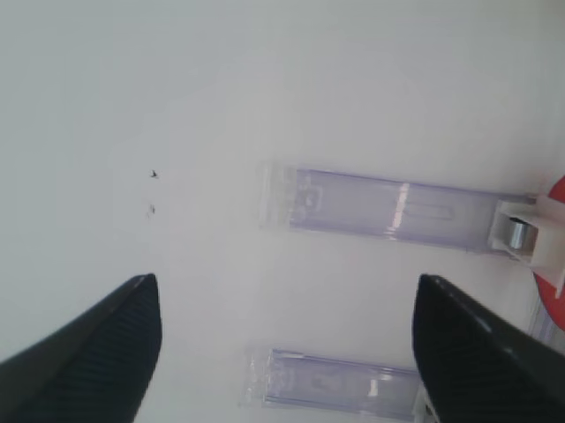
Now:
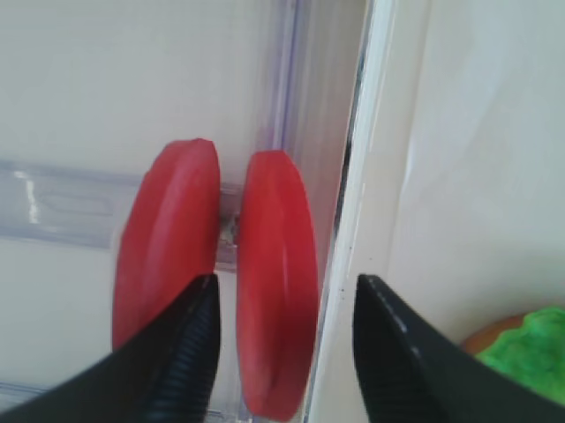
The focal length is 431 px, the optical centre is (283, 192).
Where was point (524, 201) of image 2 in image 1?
out of view
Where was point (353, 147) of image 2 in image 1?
out of view
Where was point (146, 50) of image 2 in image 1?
[507, 93]
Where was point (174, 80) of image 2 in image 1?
[524, 115]
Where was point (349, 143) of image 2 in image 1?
out of view
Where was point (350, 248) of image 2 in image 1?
out of view
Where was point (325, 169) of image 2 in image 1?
out of view
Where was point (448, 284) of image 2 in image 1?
out of view
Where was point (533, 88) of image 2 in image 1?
out of view
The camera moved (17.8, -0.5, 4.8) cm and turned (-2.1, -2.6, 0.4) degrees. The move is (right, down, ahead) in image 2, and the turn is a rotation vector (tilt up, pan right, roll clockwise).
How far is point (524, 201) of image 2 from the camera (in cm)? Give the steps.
In image 1: out of view, so can't triangulate
Estimated depth ≈ 17.5 cm
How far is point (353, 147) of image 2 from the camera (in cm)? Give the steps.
In image 1: out of view, so can't triangulate
Estimated depth ≈ 17.4 cm
